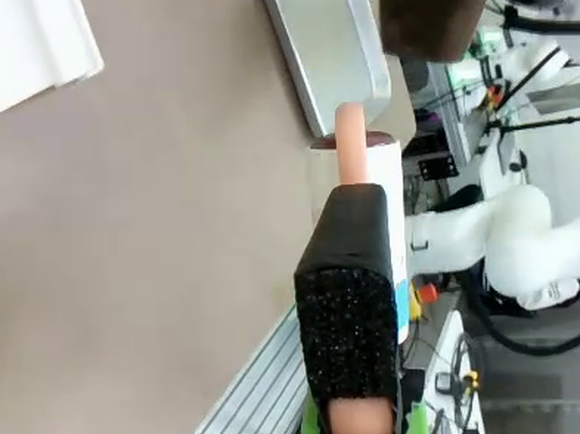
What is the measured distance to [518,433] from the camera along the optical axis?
2976 mm

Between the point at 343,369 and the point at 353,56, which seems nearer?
the point at 343,369

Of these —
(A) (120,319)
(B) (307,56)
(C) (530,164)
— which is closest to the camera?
(A) (120,319)

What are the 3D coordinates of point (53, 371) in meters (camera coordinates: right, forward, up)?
(-0.180, 0.368, -0.115)

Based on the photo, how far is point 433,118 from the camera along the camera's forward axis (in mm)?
2147

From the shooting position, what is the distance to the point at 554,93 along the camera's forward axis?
269.2 cm

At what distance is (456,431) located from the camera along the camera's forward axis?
1.24 m

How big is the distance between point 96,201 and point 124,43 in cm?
14.9

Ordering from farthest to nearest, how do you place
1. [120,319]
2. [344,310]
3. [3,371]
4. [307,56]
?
[307,56]
[120,319]
[3,371]
[344,310]

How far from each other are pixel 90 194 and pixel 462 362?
1.20 m

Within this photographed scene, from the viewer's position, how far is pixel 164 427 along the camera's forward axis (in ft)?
1.49

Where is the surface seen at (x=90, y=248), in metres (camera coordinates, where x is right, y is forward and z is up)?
(-0.161, 0.412, -0.024)

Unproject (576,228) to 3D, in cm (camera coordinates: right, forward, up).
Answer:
(47.7, 80.6, -1.5)

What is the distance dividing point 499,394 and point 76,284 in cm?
350.0

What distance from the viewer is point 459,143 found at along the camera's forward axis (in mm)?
2058

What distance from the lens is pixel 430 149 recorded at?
2232 mm

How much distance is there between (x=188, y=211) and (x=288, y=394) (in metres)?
0.26

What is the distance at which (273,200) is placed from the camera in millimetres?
635

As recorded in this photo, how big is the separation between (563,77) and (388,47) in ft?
8.61

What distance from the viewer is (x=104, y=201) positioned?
0.43m

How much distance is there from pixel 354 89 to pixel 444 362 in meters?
0.73

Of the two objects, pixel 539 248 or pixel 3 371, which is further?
pixel 539 248

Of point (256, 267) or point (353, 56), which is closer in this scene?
point (256, 267)
